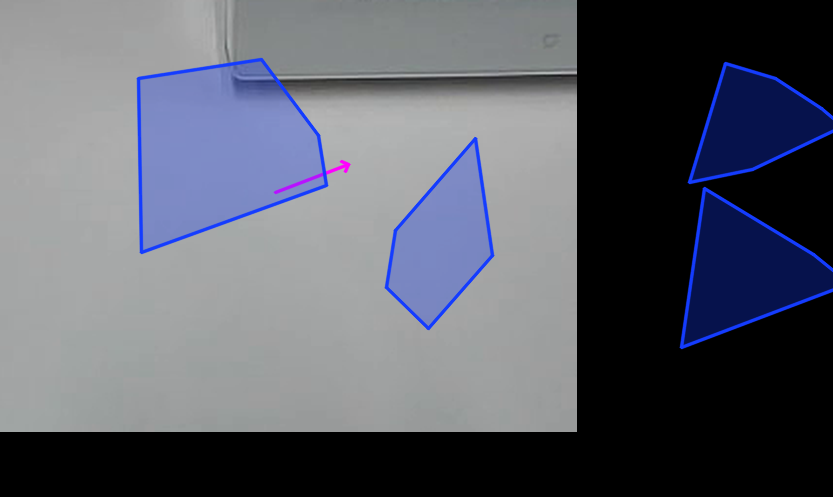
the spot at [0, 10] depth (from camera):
0.574 m
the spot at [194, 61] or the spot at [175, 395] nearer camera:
the spot at [175, 395]
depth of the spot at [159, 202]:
0.482 m
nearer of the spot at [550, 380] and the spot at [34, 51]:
the spot at [550, 380]
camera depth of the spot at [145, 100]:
0.529 m
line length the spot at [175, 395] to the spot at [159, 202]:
0.110 m
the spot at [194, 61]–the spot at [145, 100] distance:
0.041 m
